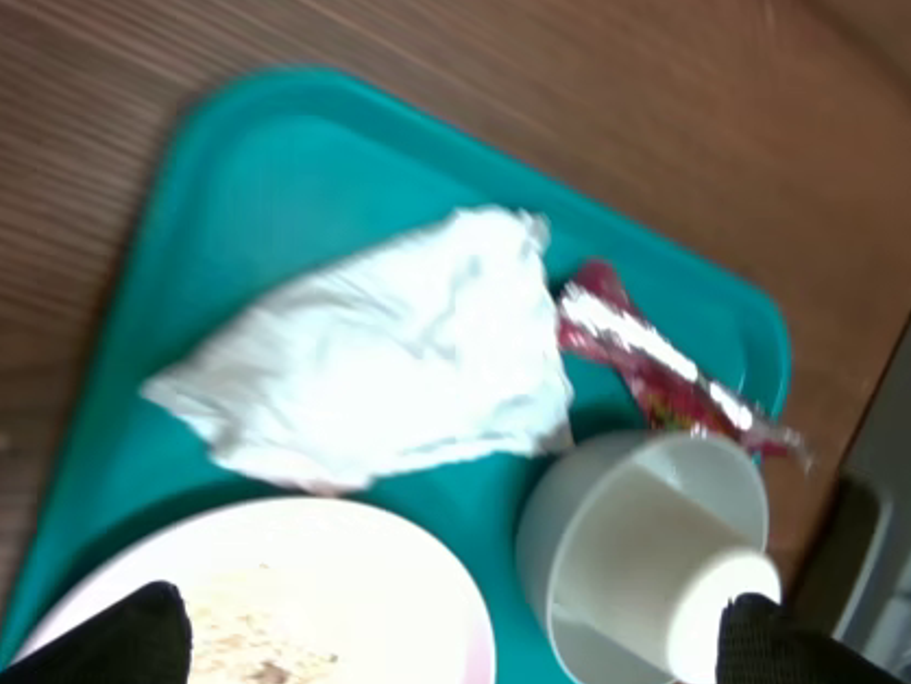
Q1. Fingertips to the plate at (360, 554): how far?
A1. Around 7 inches to the plate at (360, 554).

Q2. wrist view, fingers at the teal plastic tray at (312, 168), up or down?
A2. Up, toward the teal plastic tray.

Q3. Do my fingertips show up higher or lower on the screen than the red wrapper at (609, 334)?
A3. In the picture, the fingertips appear lower than the red wrapper at (609, 334).

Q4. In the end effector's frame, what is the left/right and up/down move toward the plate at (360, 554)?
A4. In the end effector's frame, pointing the fingers straight at the plate at (360, 554) calls for a shift of 1 inch to the left and 4 inches down.

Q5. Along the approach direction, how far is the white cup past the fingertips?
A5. Roughly 5 inches.

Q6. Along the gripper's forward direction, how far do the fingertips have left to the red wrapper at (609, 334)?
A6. Still 8 inches.

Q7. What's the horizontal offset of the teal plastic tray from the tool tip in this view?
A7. Estimate: 2 inches to the left.

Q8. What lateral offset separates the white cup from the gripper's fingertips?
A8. Maybe 3 inches to the right.

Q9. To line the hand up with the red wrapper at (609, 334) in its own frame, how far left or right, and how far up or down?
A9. It's 3 inches to the right and 2 inches down.

